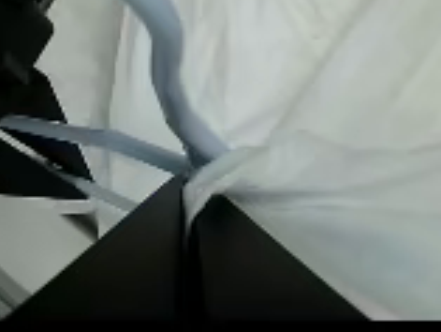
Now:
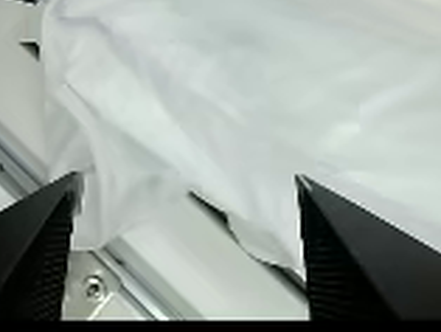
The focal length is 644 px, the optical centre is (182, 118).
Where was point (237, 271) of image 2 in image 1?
out of view
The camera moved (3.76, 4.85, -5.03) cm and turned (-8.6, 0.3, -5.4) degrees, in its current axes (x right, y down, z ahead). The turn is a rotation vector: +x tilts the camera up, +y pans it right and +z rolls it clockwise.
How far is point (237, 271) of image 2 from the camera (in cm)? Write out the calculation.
In image 1: out of view, so can't triangulate
Estimated depth ~ 48.2 cm
